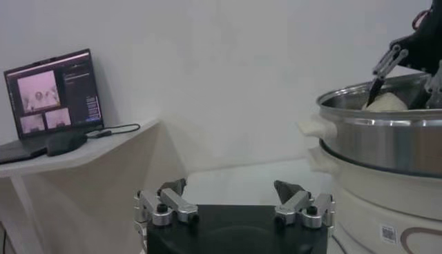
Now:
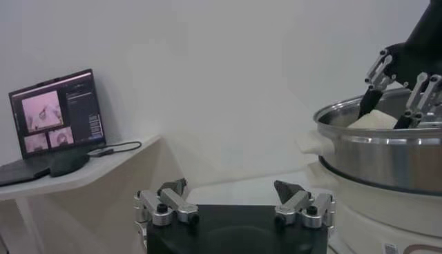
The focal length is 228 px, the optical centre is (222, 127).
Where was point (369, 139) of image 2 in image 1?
[373, 121]
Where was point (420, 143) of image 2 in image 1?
[424, 124]
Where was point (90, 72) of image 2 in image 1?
[88, 52]
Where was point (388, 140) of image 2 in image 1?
[392, 122]
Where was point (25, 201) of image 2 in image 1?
[21, 179]
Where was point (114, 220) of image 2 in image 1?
[112, 203]
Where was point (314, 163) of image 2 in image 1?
[315, 148]
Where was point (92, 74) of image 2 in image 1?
[90, 55]
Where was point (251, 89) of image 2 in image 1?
[252, 74]
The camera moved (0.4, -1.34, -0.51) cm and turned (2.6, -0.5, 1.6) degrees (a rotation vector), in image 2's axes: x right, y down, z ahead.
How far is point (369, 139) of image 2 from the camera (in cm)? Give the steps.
Match in image 1: (373, 121)
Lens distortion: small
Corrected for the turn = (373, 121) rotated by (-2.6, 0.5, -1.6) degrees = (376, 127)
Disparity in y = 127 - 139 = -12 px
Pixels from centre = 127 - 127 = 0 px
Depth = (focal length * move down - pixels from centre * move ahead) / disparity = (228 * (-1.34) - 0 * (-0.51)) / (-12) = (-305.52 - 0) / (-12) = -305.52 / (-12) = 25.5 cm
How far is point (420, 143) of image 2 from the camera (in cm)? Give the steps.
Match in image 1: (424, 124)
Lens distortion: small
Corrected for the turn = (424, 124) rotated by (-2.6, 0.5, -1.6) degrees = (428, 129)
Disparity in y = 129 - 143 = -14 px
Pixels from centre = 129 - 127 = 2 px
Depth = (focal length * move down - pixels from centre * move ahead) / disparity = (228 * (-1.34) - 2 * (-0.51)) / (-14) = (-305.52 - (-1.02)) / (-14) = -304.5 / (-14) = 21.8 cm
